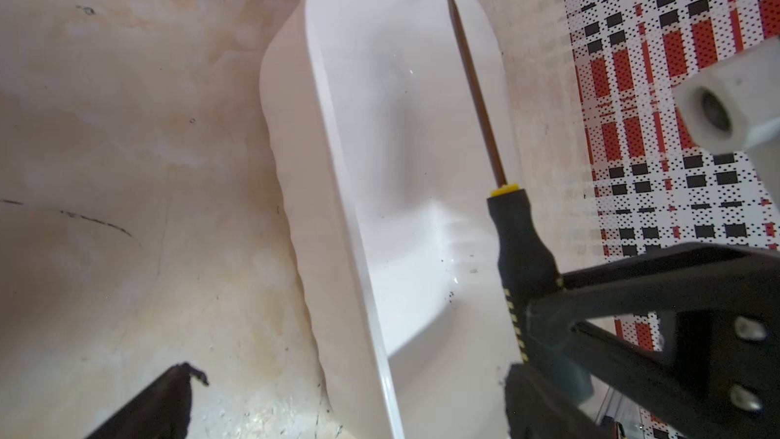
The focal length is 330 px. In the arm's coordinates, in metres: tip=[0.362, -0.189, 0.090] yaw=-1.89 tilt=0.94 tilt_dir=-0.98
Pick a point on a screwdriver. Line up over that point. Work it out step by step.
Screwdriver: pixel (518, 251)
Going straight down, the gripper lands at: (239, 344)
Error right in the image: about 0.091 m
Error up in the image: about 0.038 m
Image right, in the arm's axes = (cos(yaw), sin(yaw)) = (cos(-1.89), sin(-1.89)) = (-0.314, -0.949)
Image up, in the arm's axes = (-sin(yaw), cos(yaw)) = (0.949, -0.314)
Move = error right * image right + error up * image up = 0.091 * (-0.314, -0.949) + 0.038 * (0.949, -0.314) = (0.007, -0.098) m
Target = tip + move = (0.362, -0.189) + (0.007, -0.098) = (0.369, -0.287) m
Length of the move = sqrt(0.007^2 + (-0.098)^2) = 0.098 m
Already lined up (within 0.02 m)? 0.098 >= 0.02, so no
